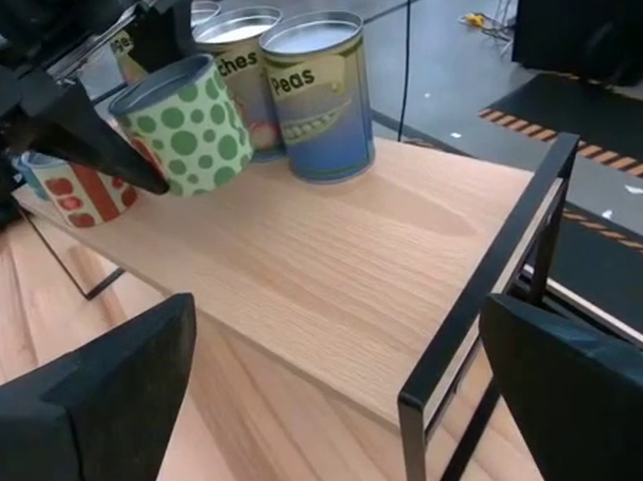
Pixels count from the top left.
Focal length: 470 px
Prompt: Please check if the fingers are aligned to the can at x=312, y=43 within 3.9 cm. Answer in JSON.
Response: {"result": false}

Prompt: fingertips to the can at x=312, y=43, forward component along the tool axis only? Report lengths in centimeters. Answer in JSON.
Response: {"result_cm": 21}

